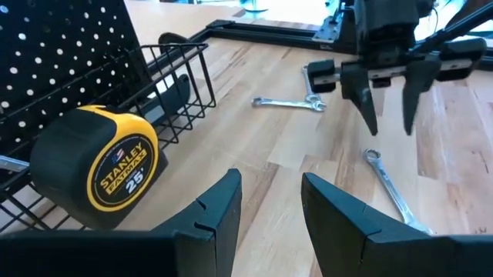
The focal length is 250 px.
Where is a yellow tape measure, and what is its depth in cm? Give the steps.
Location: (115, 166)
Endpoints: (50, 124), (144, 194)
Apparent span = √((144 - 50)² + (194 - 124)²) = 117 px
Physical span ≈ 8.2 cm
Distance = focal length · physical span / apparent span = 250 · 8.2 / 117 = 17.5 cm
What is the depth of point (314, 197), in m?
0.087
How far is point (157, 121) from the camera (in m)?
0.344
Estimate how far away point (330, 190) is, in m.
0.084
